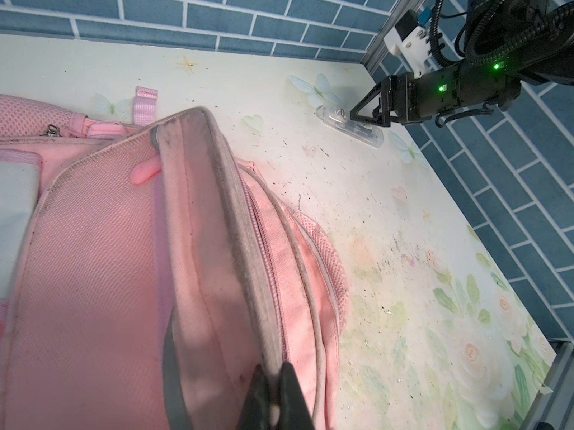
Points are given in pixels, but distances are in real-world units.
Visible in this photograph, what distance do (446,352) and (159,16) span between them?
65.0 centimetres

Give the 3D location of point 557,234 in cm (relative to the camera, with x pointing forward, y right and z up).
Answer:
(48.7, 50.7, -3.6)

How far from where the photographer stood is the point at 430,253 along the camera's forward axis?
17.38 inches

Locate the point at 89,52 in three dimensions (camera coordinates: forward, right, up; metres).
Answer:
(0.333, -0.273, 0.208)

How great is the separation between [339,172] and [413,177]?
0.636ft

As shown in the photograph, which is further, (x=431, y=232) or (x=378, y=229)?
(x=431, y=232)

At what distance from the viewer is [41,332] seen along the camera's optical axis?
0.433ft

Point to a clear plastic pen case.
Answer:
(350, 124)

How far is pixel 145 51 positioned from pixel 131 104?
0.108 metres

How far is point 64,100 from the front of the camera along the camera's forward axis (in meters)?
0.287

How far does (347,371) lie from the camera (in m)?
0.280

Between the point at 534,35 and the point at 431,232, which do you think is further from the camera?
the point at 431,232

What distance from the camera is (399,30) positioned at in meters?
0.405

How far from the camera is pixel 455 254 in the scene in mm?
471

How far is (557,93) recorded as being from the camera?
46.4 centimetres

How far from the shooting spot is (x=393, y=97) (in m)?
0.407

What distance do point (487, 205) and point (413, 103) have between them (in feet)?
1.068

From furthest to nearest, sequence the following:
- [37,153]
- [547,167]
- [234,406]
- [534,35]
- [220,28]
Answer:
1. [547,167]
2. [220,28]
3. [534,35]
4. [37,153]
5. [234,406]
